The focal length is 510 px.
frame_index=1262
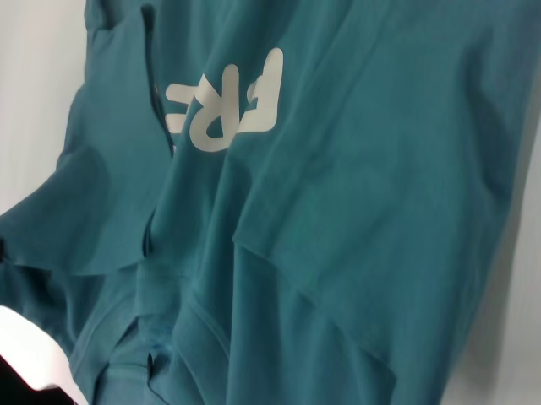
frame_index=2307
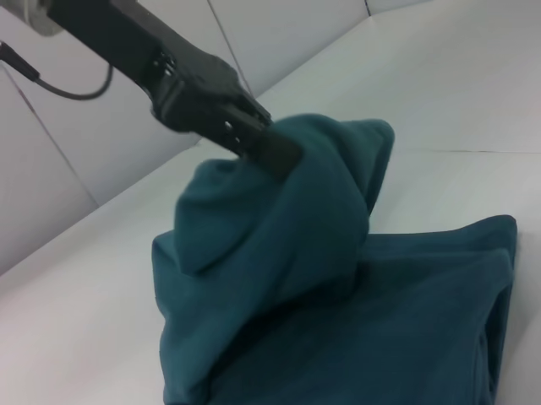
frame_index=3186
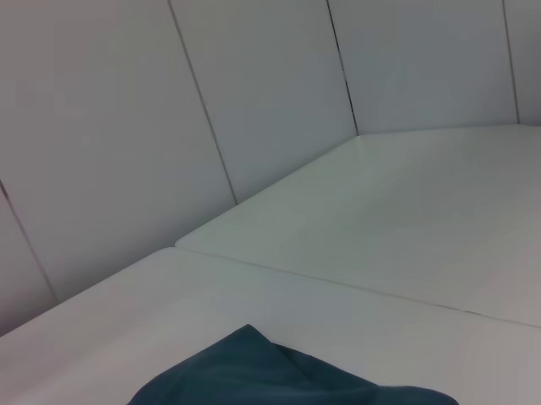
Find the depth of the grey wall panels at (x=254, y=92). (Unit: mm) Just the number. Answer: 1119
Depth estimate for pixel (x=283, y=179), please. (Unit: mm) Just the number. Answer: 1155
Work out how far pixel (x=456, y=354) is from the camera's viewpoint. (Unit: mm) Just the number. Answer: 462
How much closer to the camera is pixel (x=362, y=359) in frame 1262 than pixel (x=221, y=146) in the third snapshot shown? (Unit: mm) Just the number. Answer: 856
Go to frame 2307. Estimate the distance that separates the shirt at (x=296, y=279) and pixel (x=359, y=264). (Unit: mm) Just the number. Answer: 81
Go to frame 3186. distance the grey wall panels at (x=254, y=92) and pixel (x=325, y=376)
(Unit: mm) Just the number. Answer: 762
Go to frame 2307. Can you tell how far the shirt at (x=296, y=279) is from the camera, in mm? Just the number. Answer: 373
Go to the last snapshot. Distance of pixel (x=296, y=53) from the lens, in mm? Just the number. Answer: 1174
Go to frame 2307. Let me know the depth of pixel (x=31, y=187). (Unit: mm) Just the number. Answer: 913
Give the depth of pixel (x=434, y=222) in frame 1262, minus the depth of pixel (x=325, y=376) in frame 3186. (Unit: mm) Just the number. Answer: -278
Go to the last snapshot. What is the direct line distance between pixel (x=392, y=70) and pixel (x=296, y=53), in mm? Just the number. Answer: 222
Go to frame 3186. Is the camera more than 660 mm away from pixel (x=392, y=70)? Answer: yes
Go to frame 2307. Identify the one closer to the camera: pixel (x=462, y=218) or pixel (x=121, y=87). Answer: pixel (x=462, y=218)
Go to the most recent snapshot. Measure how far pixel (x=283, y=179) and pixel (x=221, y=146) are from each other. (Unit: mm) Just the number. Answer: 164
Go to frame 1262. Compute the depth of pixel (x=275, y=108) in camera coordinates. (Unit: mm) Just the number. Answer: 281
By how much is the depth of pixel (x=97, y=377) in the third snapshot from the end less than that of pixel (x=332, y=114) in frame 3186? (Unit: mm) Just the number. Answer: 856
